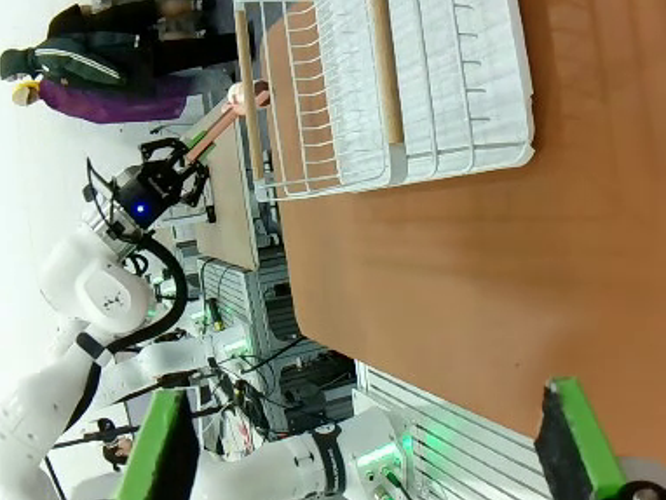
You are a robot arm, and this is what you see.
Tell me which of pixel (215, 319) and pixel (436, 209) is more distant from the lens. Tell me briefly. Checking pixel (215, 319) against pixel (436, 209), the farther from the camera turns out to be pixel (215, 319).
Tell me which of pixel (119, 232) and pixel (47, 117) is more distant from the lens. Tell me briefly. Checking pixel (119, 232) against pixel (47, 117), the farther from the camera turns out to be pixel (47, 117).
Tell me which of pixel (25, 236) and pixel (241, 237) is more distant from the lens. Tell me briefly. Checking pixel (25, 236) against pixel (241, 237), the farther from the camera turns out to be pixel (25, 236).
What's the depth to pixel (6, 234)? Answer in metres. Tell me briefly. Pixel (6, 234) appears at a camera distance of 3.17 metres.
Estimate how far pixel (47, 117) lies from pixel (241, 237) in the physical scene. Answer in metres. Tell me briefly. Taking depth into account, pixel (241, 237) and pixel (47, 117) are 1.85 metres apart.
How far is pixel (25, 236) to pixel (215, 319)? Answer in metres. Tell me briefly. distance from pixel (25, 236) to pixel (215, 319) is roughly 1.40 metres
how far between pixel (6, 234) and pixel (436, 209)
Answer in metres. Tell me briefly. The vector from pixel (6, 234) to pixel (436, 209) has a length of 3.13 metres.
